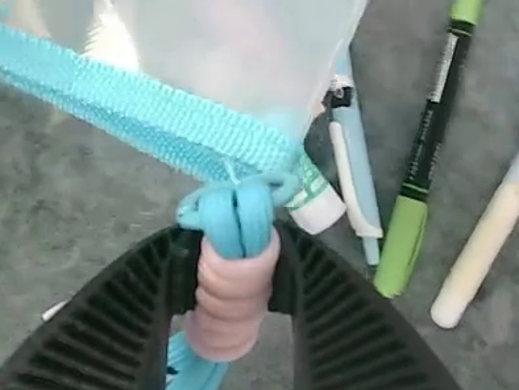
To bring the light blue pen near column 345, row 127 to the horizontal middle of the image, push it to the left.
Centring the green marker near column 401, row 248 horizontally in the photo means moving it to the left.
